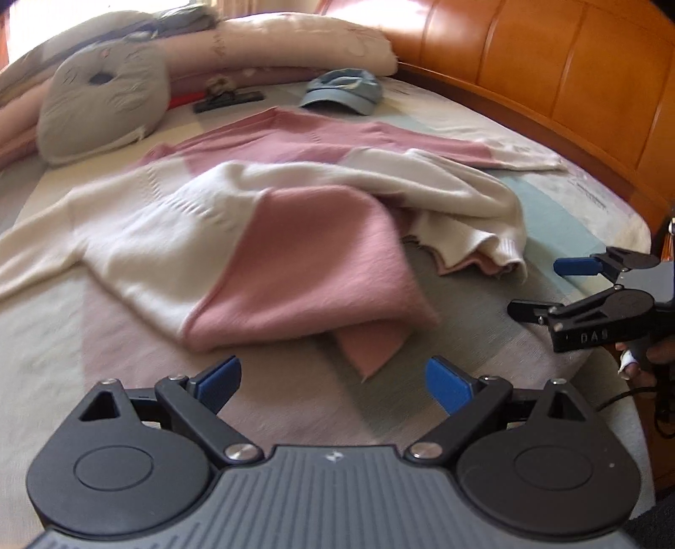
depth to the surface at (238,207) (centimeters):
20.0
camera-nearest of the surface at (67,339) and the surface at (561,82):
surface at (67,339)
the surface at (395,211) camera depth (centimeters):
27.4
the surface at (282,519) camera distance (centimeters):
4.2
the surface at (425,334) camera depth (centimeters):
21.4
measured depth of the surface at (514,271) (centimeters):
26.6
